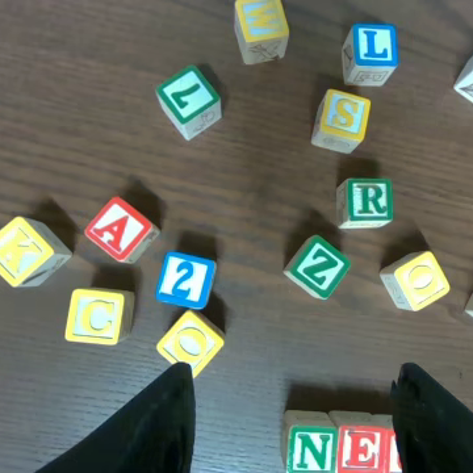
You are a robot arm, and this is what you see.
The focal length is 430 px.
A stop to keep the block at pixel (26, 254) from being shoved away by the gripper should go on which side of the block at pixel (26, 254), right or left, in the camera's view?
A. right B. left
=> B
An arrow in the image starts at the block at pixel (26, 254) and ends at the yellow-faced cube at pixel (189, 346). Ignoring vertical movement, which way does it point, left or right?
A. right B. left
=> A
Measuring in pixels up from the bottom edge of the photo, is the yellow-faced cube at pixel (189, 346) at a lesser height than the block at pixel (26, 254)?
A. yes B. no
=> A
